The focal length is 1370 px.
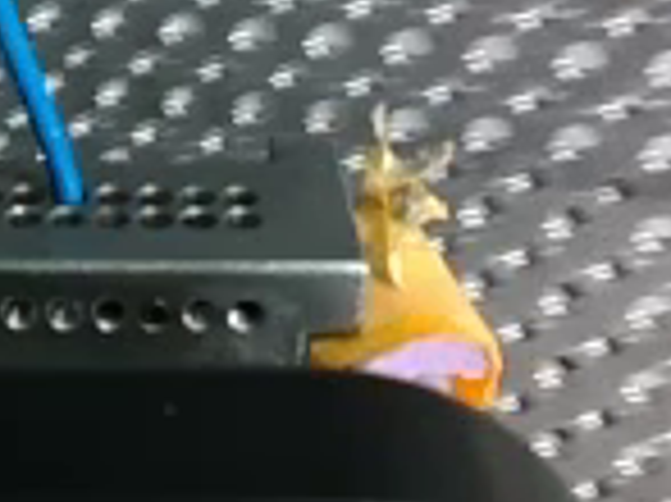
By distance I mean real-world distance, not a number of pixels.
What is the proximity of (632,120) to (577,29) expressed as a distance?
2.4cm

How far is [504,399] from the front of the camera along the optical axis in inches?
14.22

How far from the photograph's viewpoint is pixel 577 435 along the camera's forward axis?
0.358 metres

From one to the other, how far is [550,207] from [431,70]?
0.141ft

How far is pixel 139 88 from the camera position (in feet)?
1.198

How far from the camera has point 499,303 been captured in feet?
1.159

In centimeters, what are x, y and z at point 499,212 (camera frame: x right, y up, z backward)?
(3.9, 1.0, -34.5)

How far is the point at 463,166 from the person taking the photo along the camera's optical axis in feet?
1.132

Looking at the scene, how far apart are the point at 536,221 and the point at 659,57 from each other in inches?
1.89

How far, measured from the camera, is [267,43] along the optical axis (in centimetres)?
35.1

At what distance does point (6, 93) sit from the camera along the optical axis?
0.379m

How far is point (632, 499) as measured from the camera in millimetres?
360

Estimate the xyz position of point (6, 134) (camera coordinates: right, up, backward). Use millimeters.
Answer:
(-93, 33, -384)

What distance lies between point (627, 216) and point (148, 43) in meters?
0.127
